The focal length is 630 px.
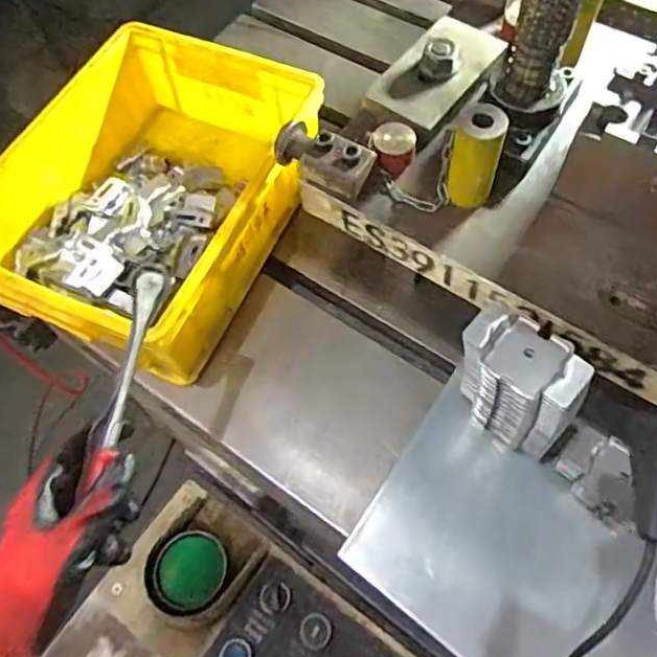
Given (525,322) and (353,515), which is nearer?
(525,322)

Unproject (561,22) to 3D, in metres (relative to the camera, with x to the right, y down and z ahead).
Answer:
(0.187, -0.246, 0.470)

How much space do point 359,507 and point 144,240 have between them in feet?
1.09

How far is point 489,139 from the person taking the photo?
0.49 meters

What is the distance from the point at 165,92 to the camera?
78.1 cm

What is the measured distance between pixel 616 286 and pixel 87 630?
4.128 ft

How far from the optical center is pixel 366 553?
577 mm

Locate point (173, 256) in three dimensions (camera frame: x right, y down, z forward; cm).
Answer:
(-15.7, -7.7, 63.9)

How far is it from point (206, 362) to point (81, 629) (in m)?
0.96

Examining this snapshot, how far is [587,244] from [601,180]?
2.25 inches

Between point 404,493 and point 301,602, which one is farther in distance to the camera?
point 301,602

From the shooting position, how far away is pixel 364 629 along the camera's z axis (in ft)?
2.27

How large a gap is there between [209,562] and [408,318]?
0.34 m

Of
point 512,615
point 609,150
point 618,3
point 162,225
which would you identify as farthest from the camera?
point 618,3

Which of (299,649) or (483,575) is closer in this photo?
(483,575)

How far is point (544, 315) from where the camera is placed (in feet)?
1.74

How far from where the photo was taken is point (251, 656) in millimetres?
661

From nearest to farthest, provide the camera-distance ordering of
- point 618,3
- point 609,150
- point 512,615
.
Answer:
point 609,150 → point 512,615 → point 618,3

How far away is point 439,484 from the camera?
1.985ft

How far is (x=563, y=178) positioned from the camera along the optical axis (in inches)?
21.25

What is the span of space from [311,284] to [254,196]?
13.5 centimetres

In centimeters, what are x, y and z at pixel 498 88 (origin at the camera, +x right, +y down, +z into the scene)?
(16.0, -22.7, 56.1)

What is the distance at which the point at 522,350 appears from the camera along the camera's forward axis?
489mm
